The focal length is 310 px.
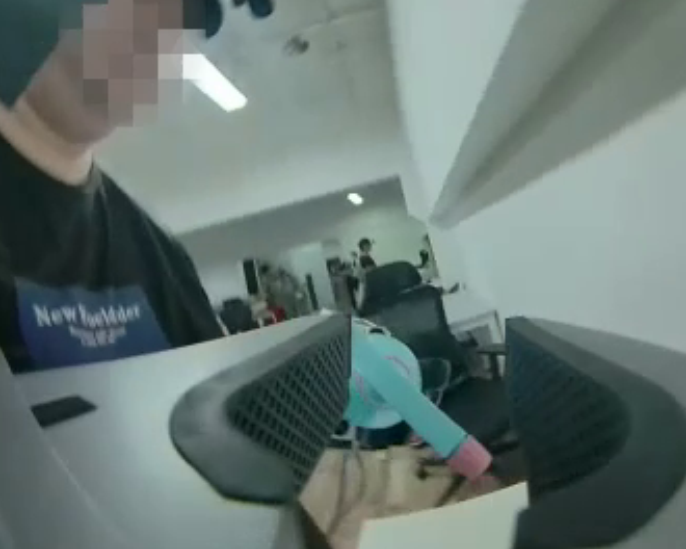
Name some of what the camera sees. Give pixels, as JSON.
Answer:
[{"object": "bottle", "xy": [383, 398]}]

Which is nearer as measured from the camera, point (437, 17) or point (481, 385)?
point (437, 17)

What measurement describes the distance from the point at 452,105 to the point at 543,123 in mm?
262

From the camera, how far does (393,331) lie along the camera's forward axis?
1749 millimetres

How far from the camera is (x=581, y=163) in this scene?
0.470 m

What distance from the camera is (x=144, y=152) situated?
13.382 ft

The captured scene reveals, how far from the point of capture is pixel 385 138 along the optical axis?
11.644 ft

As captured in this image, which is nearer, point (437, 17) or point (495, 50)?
point (495, 50)

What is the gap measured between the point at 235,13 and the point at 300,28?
57.9 cm

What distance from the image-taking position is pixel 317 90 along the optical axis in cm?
326.1

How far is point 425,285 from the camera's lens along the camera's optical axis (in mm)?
1866

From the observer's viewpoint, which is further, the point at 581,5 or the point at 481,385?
the point at 481,385

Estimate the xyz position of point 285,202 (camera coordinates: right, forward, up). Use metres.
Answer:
(-0.729, 3.912, 0.860)

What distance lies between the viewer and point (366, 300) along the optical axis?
5.844ft

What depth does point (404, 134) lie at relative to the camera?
3491mm

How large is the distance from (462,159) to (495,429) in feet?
3.740

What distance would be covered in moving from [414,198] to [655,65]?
3.418 metres

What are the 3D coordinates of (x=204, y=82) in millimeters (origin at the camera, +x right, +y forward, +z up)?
(-1217, 2227, 1459)
